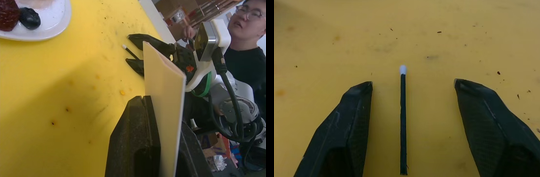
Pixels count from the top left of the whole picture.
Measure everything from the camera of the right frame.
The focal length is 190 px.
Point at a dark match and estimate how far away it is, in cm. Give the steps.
Pixel: (402, 118)
Endpoints: (403, 65), (403, 174)
Apparent size = 174 - 65 = 109 px
Actual size: about 5.7 cm
Distance from the camera = focal length * actual size / apparent size = 190 * 5.7 / 109 = 9.9 cm
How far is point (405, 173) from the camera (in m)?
0.078
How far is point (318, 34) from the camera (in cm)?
12.5
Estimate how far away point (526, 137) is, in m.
0.063
